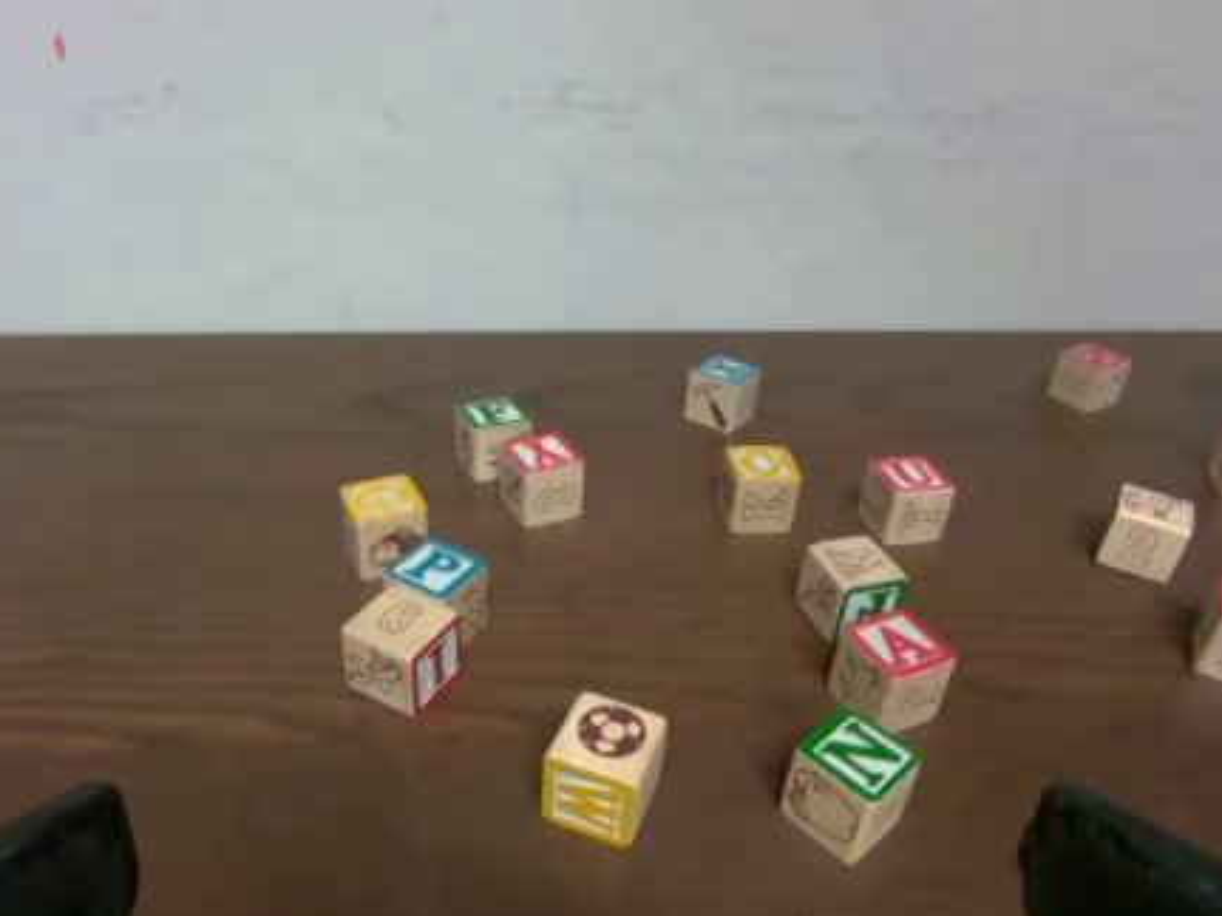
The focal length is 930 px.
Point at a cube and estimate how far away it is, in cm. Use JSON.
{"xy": [605, 755], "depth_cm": 27.6}
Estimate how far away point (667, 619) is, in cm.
37.7
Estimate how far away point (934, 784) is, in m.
0.311
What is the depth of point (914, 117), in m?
0.572
